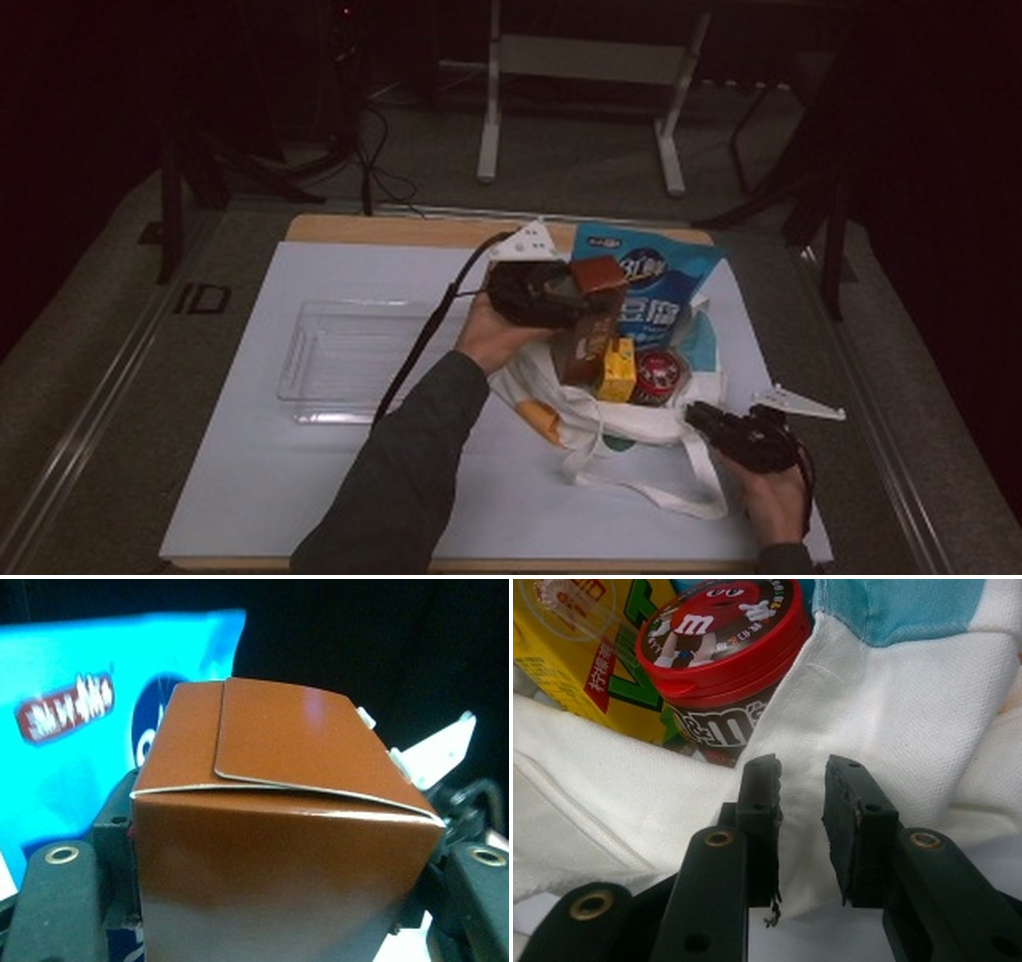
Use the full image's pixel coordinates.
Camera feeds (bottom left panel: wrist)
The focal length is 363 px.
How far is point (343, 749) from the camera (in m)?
0.082
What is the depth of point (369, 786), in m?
0.070
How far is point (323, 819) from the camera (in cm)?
6.5
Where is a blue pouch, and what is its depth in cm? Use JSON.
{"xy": [57, 736], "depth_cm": 10.3}
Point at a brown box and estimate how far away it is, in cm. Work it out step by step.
Pixel: (282, 854)
Edge pixels: (137, 829), (441, 829)
Size in pixels = 441 - 137 = 304 px
Real size ≈ 5.6 cm
Depth = focal length · real size / size in pixels = 363 · 5.6 / 304 = 6.7 cm
